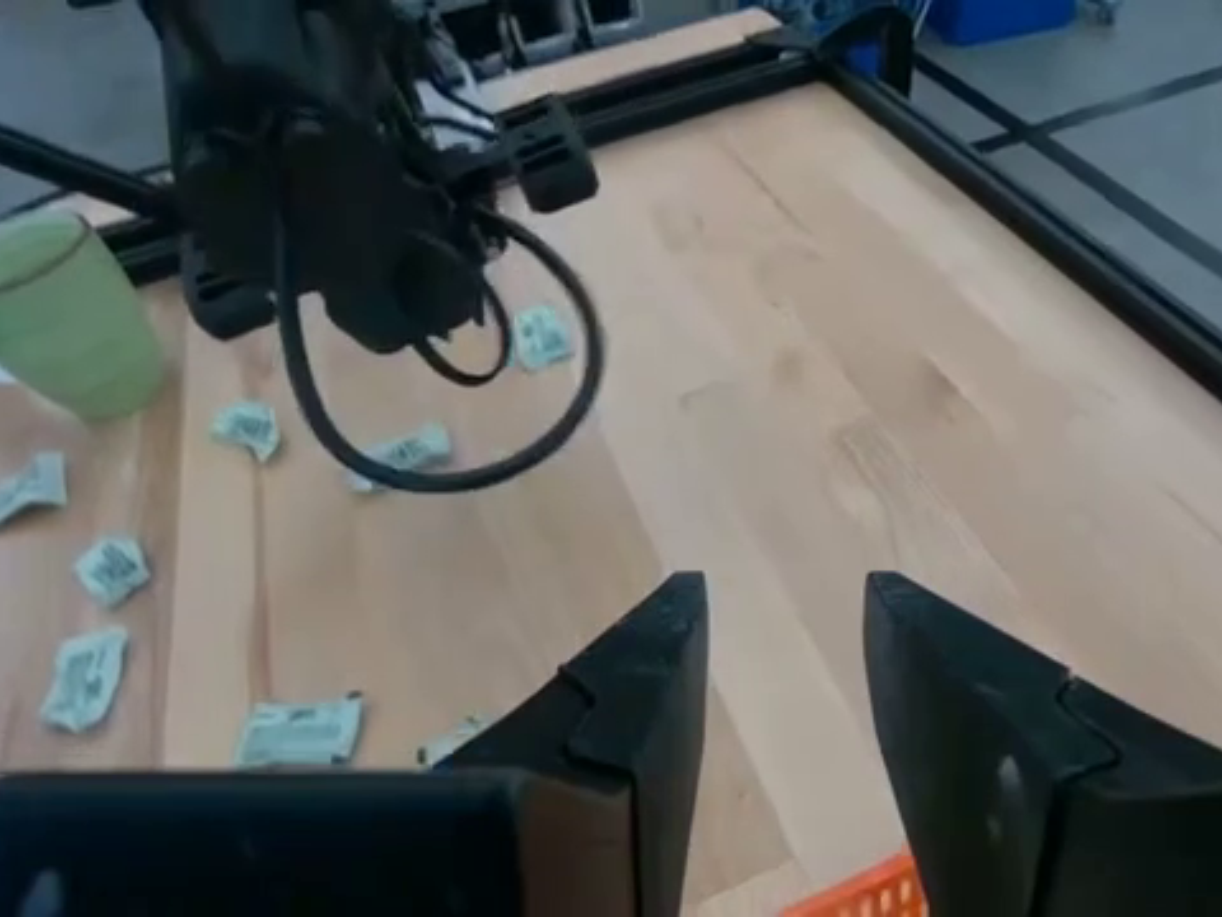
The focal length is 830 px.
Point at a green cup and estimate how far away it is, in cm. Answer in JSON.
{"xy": [26, 284], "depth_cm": 43.5}
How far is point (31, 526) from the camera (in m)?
0.457
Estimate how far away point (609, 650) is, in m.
0.080
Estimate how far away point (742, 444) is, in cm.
44.1
